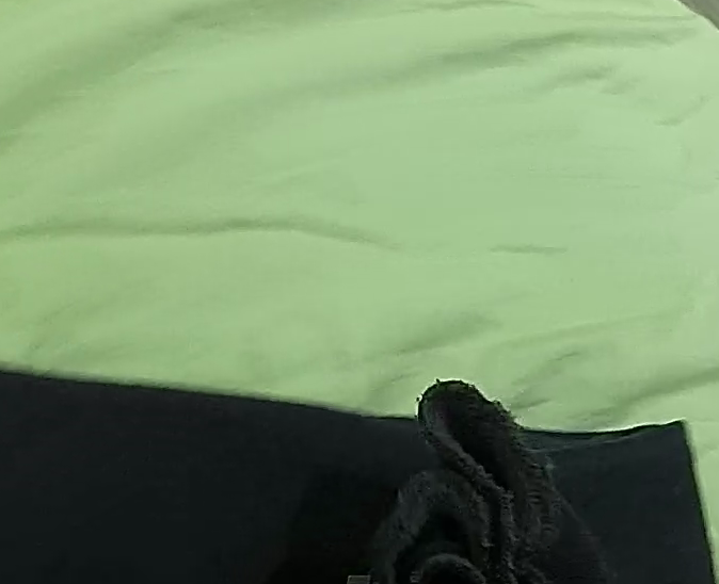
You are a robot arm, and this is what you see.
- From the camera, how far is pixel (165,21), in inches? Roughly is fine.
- 9 inches
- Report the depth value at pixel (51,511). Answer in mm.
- 125 millimeters
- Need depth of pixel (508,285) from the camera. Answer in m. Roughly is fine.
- 0.26 meters
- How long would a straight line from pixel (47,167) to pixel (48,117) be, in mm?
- 20 millimeters
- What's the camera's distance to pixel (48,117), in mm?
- 195 millimeters
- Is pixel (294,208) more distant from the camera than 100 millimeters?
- yes
